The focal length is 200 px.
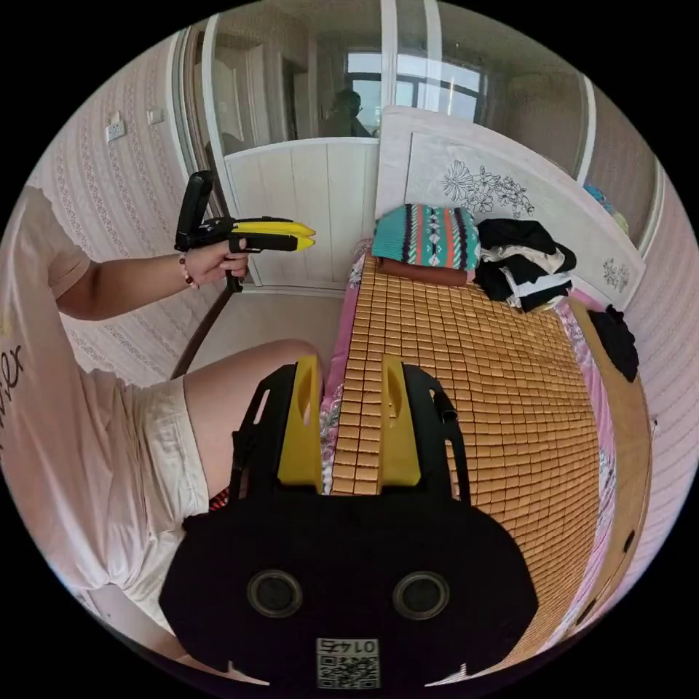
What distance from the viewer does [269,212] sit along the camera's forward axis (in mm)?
946

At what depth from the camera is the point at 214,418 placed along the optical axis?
286mm

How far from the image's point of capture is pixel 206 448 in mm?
269

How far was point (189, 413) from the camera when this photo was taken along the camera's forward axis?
0.270 m

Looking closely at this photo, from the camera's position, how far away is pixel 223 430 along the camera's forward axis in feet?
0.950

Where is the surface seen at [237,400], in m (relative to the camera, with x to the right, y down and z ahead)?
(-0.195, 0.072, 0.313)

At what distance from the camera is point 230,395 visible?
311 mm

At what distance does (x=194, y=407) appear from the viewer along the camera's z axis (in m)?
0.277

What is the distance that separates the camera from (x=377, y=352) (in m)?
0.495

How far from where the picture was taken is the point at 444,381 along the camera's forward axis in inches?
18.15
